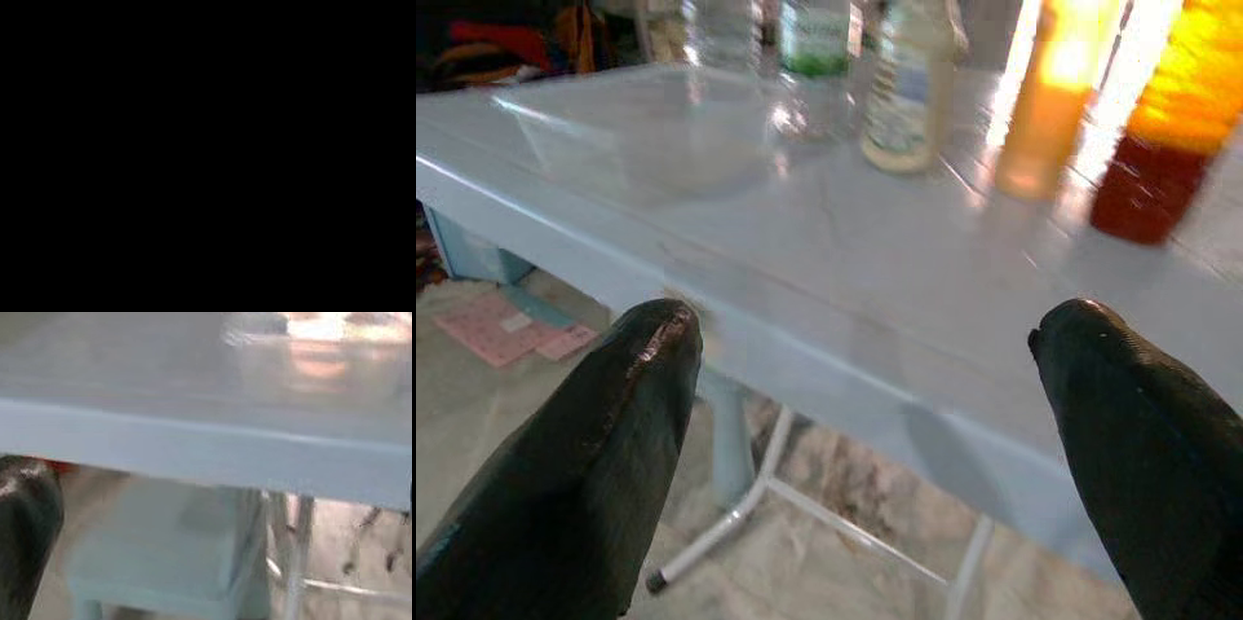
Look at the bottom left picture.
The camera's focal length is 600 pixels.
| distance camera to the surface at [73, 387] (m) | 0.421 |
| front-most of the small blue stool @ [165, 571], the surface at [228, 402] | surface at [228, 402] |
| the surface at [62, 362] distance to camera (m) | 0.468 |
